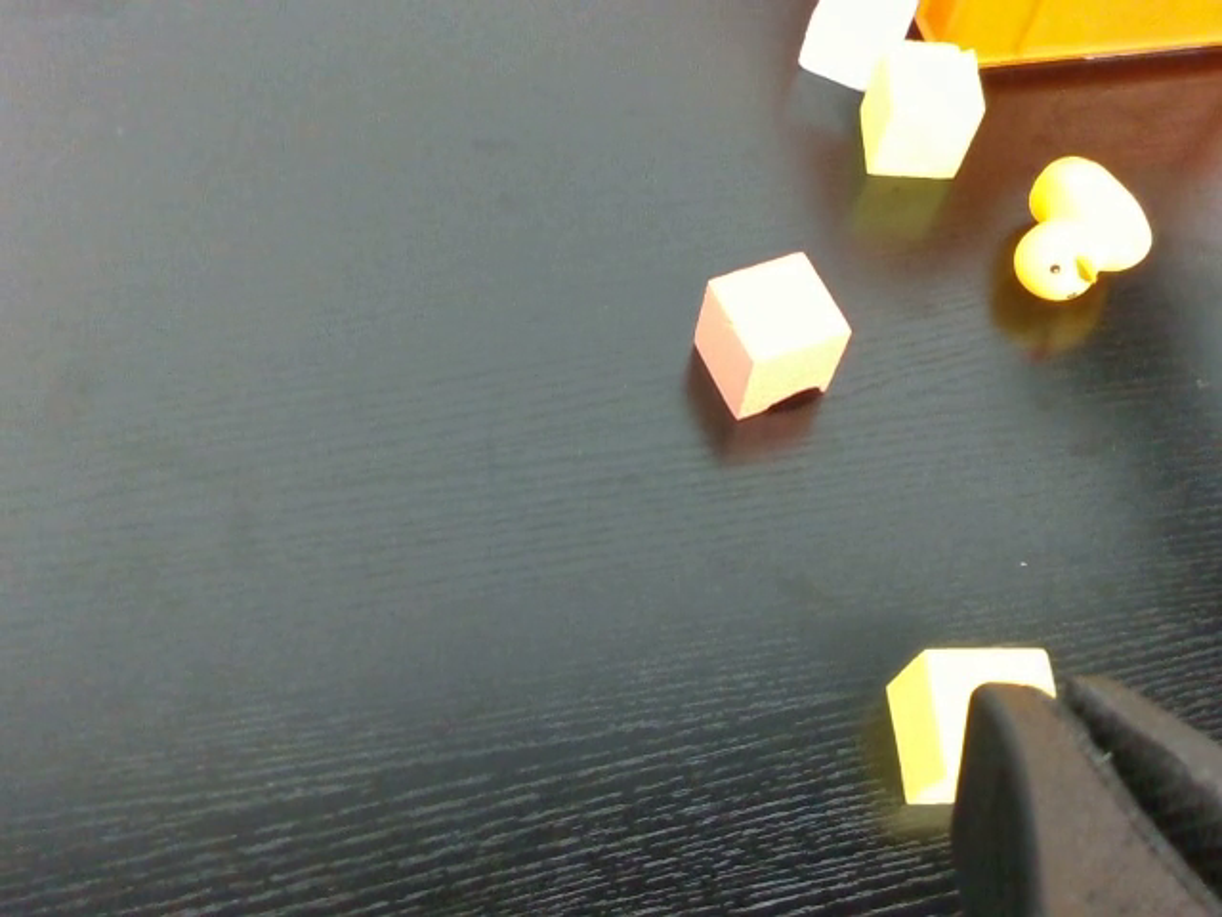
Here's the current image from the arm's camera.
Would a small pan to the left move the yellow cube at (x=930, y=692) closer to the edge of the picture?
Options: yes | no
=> yes
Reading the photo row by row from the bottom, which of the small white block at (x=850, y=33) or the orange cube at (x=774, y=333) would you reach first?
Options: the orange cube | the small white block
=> the orange cube
